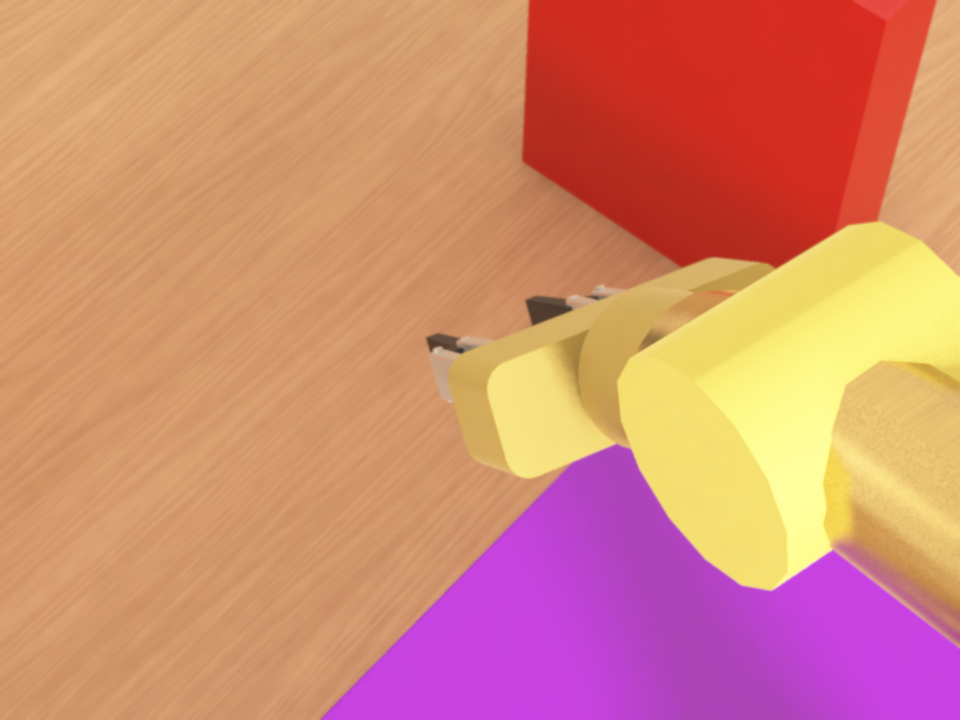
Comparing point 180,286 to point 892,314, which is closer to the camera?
point 892,314

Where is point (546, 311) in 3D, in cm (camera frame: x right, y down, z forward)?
(3.2, -2.4, 102.5)

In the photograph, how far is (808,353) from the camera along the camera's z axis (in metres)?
0.732

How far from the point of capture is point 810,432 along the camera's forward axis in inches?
28.44

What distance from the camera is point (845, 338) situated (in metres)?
0.736

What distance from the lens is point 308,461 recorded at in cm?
219.6

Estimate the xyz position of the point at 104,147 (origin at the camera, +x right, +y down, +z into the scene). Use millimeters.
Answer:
(-435, -246, 2432)

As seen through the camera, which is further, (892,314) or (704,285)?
(704,285)

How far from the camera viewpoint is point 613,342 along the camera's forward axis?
2.790 ft

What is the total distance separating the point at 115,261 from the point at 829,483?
1.706m

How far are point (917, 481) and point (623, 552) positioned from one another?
70.9cm

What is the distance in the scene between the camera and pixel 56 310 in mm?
2301

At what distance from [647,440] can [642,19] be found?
4.464ft

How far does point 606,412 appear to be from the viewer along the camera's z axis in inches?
33.77

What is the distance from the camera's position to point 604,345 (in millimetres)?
856

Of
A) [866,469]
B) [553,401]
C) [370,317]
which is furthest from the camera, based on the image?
[370,317]

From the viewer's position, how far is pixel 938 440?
0.703 m

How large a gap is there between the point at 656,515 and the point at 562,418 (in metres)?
0.555

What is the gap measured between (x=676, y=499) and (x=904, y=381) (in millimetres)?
107

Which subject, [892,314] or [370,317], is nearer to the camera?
[892,314]

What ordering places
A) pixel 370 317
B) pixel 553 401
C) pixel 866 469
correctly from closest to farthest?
pixel 866 469 → pixel 553 401 → pixel 370 317

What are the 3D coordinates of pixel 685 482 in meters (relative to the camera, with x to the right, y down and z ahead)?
(0.076, 0.045, 0.775)

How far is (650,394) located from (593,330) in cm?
11.1
